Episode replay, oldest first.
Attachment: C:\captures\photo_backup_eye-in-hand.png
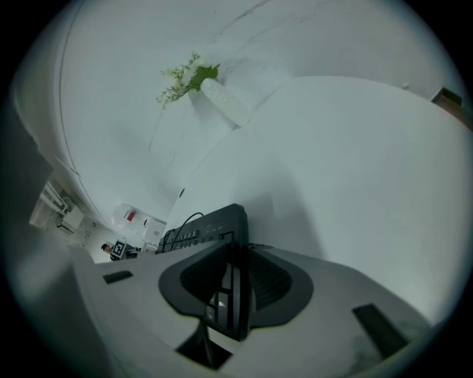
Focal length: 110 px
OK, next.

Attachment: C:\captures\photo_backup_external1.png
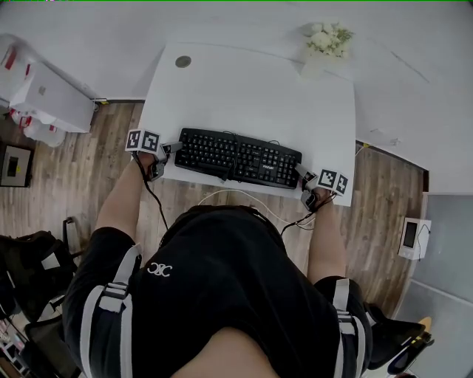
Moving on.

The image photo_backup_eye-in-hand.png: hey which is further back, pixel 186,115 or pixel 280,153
pixel 186,115
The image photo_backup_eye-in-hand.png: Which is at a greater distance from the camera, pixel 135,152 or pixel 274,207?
pixel 135,152
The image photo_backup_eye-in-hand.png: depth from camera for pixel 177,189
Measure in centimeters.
about 80.8 centimetres
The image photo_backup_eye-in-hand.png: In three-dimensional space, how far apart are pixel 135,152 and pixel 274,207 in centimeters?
about 86.2 centimetres
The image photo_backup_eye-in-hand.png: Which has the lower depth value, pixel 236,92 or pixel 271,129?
pixel 271,129
